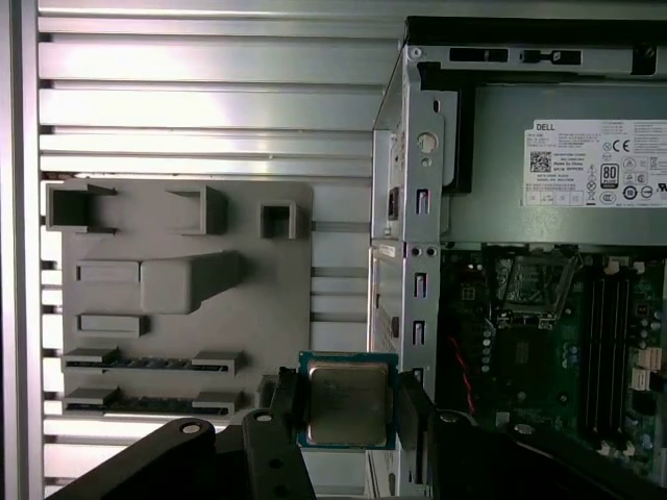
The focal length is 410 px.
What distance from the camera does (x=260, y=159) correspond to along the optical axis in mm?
358

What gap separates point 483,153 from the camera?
0.200m

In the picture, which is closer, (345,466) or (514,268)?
(514,268)

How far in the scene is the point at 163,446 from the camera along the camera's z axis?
0.092 m

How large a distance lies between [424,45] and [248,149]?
0.673ft

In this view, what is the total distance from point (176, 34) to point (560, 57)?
1.009 ft

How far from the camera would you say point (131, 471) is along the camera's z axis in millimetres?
83

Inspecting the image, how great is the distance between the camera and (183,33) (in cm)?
35.3

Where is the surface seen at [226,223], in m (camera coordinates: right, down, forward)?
(-0.090, -0.030, 0.356)

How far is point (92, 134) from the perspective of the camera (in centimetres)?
36.0

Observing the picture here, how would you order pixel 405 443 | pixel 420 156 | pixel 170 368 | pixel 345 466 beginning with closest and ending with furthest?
1. pixel 405 443
2. pixel 420 156
3. pixel 170 368
4. pixel 345 466

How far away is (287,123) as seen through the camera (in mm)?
356

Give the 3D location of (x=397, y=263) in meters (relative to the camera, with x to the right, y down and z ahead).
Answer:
(0.033, 0.002, 0.204)

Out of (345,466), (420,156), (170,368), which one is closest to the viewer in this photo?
(420,156)

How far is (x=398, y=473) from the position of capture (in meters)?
0.199

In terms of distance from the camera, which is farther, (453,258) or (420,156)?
(453,258)

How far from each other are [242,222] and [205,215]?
0.043 m

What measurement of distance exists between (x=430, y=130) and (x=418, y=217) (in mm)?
39

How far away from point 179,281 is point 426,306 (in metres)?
0.127

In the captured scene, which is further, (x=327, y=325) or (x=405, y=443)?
(x=327, y=325)

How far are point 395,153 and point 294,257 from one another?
0.395ft

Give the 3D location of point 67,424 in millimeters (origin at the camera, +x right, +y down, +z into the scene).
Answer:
(-241, 152, 373)

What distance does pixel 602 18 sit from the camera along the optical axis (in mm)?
342
